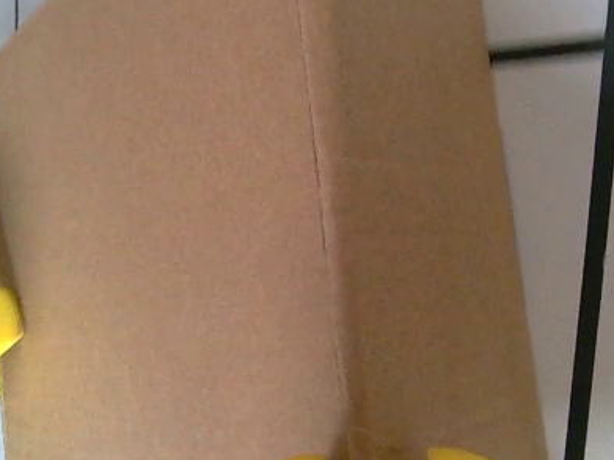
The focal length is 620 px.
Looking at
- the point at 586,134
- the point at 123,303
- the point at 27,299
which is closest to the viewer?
the point at 586,134

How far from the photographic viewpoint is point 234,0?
0.109 meters

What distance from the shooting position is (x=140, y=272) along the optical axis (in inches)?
5.38

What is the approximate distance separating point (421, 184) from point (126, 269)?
7.3 cm

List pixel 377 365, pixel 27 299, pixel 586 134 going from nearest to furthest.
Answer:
pixel 377 365 < pixel 586 134 < pixel 27 299

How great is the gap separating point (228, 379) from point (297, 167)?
0.135 feet

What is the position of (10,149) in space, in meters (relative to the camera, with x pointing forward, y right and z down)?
(0.197, -0.090, -0.024)

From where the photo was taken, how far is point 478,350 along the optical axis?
10.3cm

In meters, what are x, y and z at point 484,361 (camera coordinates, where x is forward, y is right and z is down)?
(0.104, 0.031, 0.023)

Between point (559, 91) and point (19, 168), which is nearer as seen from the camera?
point (559, 91)

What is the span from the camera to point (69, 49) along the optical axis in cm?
16.4

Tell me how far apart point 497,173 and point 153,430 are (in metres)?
0.089

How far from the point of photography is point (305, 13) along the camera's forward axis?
95mm

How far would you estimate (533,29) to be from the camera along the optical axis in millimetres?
121

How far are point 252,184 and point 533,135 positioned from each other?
0.187ft

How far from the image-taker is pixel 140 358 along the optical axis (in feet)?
0.449

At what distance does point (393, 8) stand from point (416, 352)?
0.188 feet

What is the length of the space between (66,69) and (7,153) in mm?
49

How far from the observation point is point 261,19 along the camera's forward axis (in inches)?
4.07

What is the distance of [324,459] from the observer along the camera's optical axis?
3.35 inches

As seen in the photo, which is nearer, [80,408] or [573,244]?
[573,244]

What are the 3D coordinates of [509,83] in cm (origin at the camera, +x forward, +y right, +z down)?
(12.4, 4.1, -3.0)

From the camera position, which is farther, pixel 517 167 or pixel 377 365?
pixel 517 167
